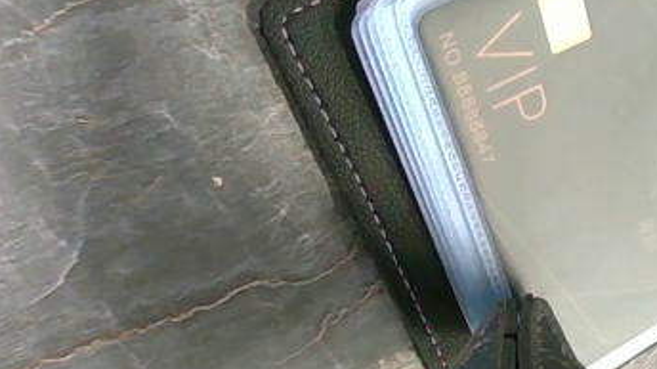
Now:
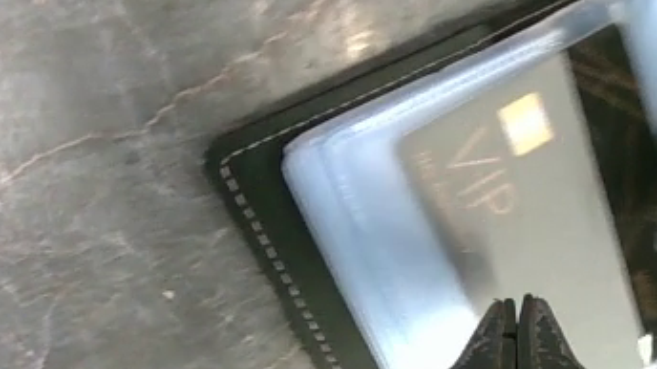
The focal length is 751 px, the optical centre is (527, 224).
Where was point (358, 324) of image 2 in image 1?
[427, 224]
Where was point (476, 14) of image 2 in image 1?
out of view
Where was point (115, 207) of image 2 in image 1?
[159, 72]
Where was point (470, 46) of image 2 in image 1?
out of view
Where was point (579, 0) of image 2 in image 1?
out of view
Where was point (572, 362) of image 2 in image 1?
on the gripper
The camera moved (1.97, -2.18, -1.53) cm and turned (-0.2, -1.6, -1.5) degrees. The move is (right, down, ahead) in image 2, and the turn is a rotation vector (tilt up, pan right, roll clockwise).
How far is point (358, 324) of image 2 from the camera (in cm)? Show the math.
In image 1: (427, 224)
Lens distortion: small
With the camera's turn undone = (427, 224) rotated by (0.2, 1.6, 1.5) degrees = (448, 219)
Disparity in y = 219 - 324 = -105 px
Pixels from centre = 219 - 224 = -5 px
Depth = (focal length * move down - pixels from centre * move ahead) / disparity = (751 * (-2.18) - (-5) * (-1.53)) / (-105) = (-1637.18 - 7.65) / (-105) = -1644.83 / (-105) = 15.7 cm
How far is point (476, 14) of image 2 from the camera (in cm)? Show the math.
In image 1: out of view, so can't triangulate
Estimated depth ≈ 15.1 cm
